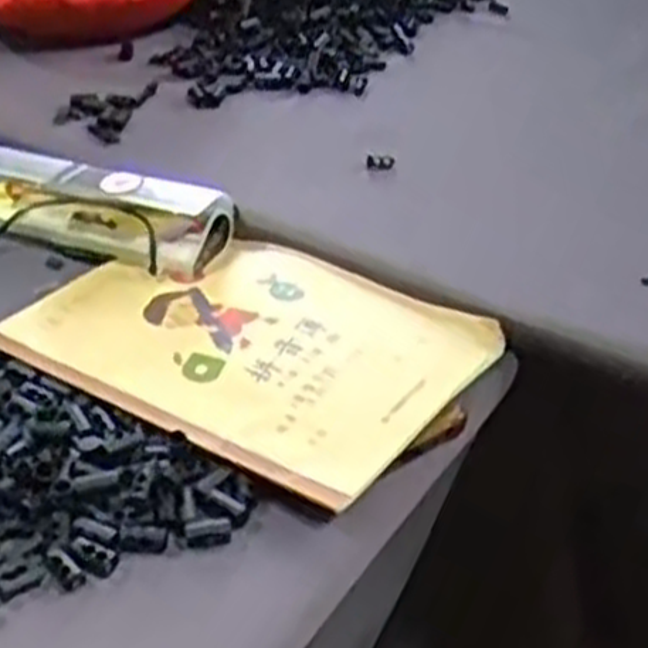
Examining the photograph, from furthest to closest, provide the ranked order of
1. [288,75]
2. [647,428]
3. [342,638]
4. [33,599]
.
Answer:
[288,75] > [342,638] > [647,428] > [33,599]

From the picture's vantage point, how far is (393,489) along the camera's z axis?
1.517 feet

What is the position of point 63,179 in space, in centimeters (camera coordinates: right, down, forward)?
(-14.5, -8.0, 61.8)

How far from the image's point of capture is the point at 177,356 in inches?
20.69

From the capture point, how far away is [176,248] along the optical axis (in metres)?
0.59

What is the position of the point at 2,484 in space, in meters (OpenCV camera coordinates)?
(-0.130, 0.065, 0.455)

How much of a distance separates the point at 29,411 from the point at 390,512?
0.17 m

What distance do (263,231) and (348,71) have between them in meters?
0.20

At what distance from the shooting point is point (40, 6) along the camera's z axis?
30.89 inches

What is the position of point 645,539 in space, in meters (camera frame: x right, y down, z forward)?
(0.172, 0.115, 0.602)

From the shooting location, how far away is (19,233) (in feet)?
2.05

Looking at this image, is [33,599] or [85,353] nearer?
[33,599]

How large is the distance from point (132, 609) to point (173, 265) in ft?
0.72

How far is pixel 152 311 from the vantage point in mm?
554

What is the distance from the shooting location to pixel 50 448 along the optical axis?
1.553ft

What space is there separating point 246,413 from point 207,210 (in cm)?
15.2

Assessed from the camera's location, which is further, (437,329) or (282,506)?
(437,329)

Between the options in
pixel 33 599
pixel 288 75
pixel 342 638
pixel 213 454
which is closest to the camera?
pixel 33 599

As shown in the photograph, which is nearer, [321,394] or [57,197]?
[321,394]

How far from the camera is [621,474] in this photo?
22.20 inches

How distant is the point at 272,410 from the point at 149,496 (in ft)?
0.24

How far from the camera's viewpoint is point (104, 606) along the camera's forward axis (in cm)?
42.2

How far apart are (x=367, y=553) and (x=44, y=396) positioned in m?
0.17
